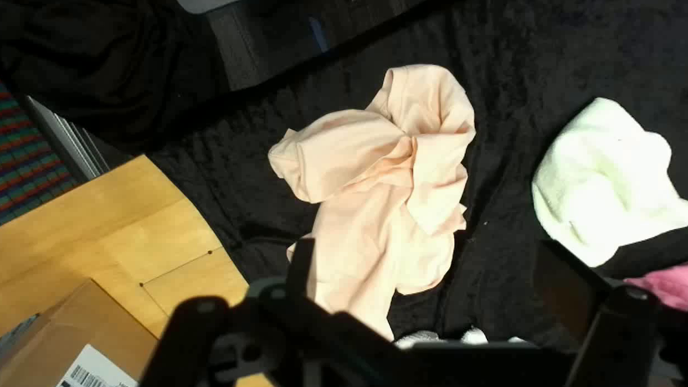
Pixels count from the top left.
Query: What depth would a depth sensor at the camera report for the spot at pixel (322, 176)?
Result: 44.4 cm
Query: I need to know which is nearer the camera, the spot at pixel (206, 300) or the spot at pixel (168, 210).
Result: The spot at pixel (206, 300)
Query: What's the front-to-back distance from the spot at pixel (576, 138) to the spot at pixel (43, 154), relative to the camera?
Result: 69.0 cm
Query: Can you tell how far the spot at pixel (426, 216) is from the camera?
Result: 48.5 cm
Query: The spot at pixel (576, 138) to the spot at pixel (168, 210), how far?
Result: 49.7 cm
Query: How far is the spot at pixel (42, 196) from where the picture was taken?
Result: 107.3 cm
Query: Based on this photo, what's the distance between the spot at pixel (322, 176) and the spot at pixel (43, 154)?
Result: 109.6 cm
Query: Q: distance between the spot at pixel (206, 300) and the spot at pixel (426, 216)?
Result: 40.1 cm
